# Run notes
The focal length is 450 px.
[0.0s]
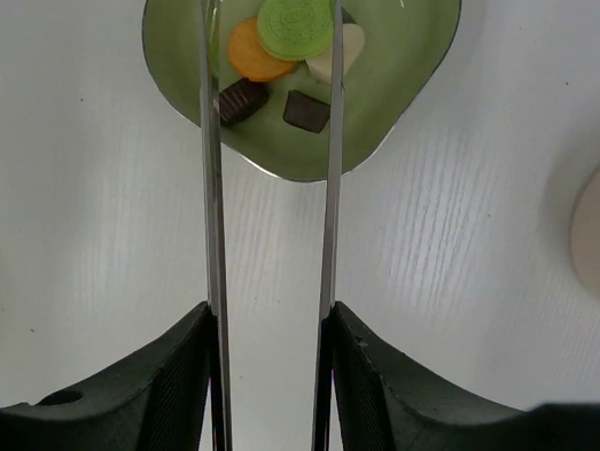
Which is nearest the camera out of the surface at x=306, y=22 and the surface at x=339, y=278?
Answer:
the surface at x=306, y=22
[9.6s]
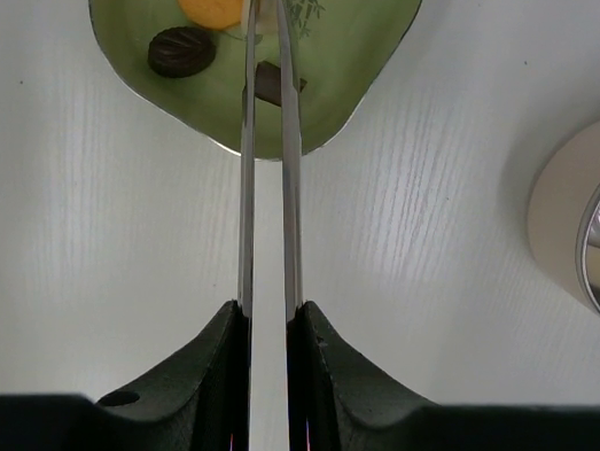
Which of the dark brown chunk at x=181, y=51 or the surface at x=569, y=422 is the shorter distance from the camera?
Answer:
the surface at x=569, y=422
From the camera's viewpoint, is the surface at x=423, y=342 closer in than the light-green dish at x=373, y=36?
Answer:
no
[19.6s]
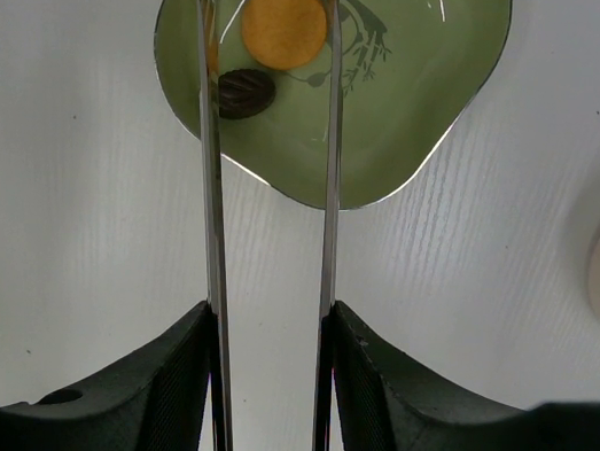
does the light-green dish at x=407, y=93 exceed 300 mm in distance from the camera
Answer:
no
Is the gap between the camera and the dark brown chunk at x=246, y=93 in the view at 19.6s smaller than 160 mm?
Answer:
no
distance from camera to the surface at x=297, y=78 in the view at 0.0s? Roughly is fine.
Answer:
about 264 mm
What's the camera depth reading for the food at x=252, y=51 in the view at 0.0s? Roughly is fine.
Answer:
about 246 mm
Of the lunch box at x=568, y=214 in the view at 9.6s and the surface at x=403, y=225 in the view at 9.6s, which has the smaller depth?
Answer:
the lunch box at x=568, y=214 in the view at 9.6s
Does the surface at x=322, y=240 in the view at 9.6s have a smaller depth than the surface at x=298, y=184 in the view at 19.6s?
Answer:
no
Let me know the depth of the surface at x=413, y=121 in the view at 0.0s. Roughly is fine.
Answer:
about 270 mm
